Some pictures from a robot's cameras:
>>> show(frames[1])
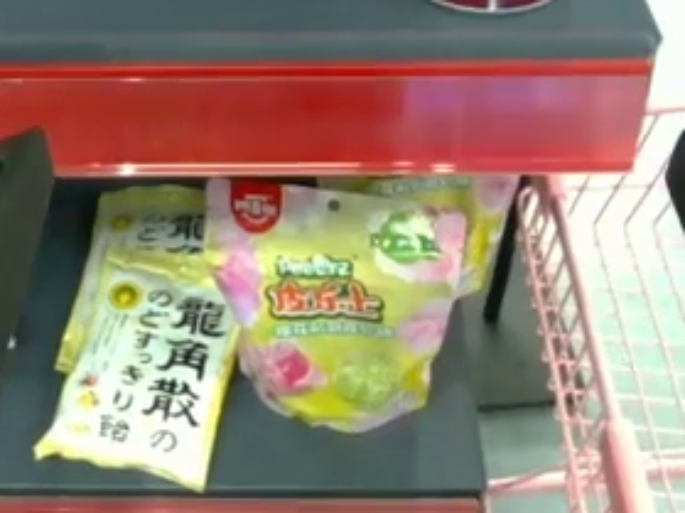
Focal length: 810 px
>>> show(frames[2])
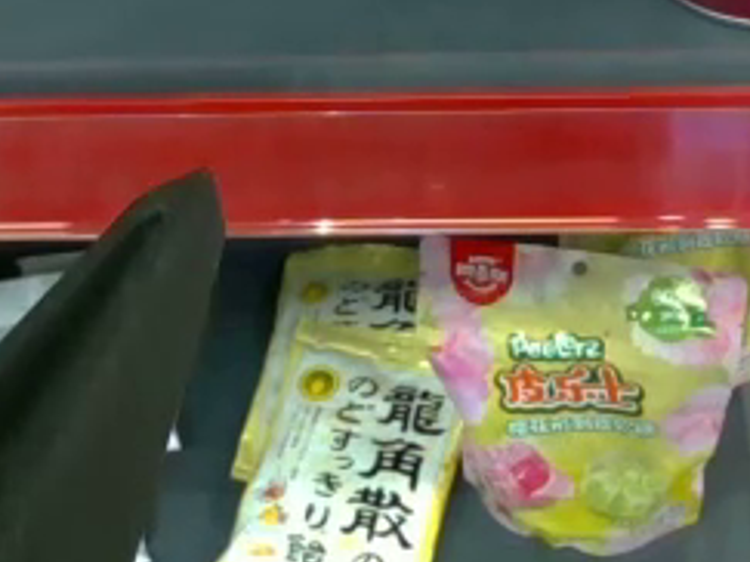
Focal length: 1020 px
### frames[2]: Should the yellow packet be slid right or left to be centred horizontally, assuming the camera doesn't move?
left

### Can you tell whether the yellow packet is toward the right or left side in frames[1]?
left

